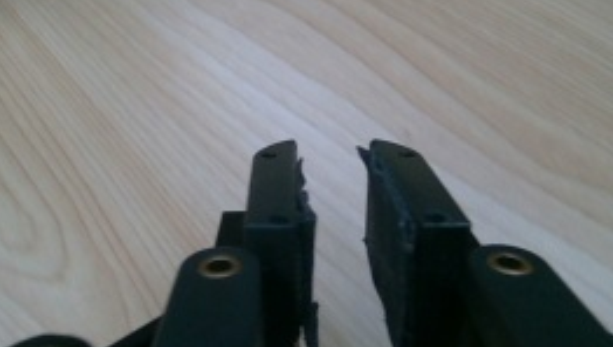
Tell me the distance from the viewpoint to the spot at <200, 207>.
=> 0.152 m
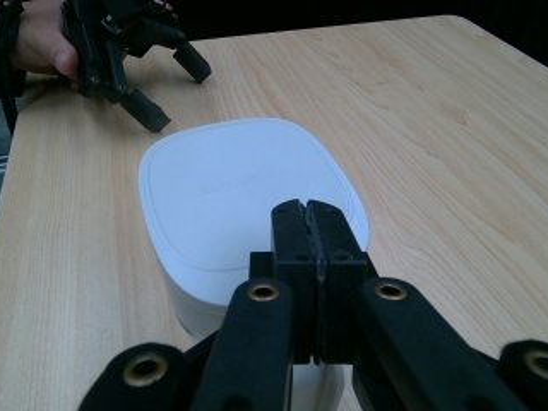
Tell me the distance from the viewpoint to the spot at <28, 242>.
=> 0.257 m
